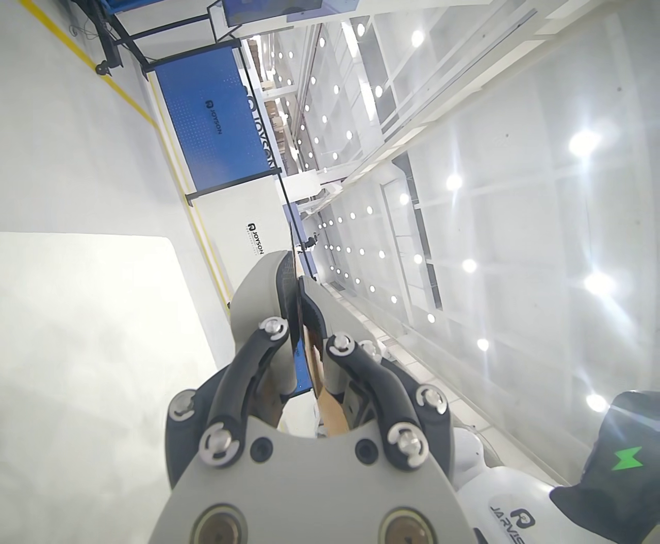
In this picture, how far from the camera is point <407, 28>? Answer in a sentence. The distance between the lens and point <407, 28> is 12.3ft.
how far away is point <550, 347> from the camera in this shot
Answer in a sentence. Looking through the camera, point <550, 347> is about 11.8ft away.
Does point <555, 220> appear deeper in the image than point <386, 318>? no
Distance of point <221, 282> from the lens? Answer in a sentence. The photo places point <221, 282> at a depth of 10.2ft.
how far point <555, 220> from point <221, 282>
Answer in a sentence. As the crow flies, point <555, 220> to point <221, 282> is 14.9ft.
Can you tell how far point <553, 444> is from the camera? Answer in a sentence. The camera depth at point <553, 444> is 12.5ft.
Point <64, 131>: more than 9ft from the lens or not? no
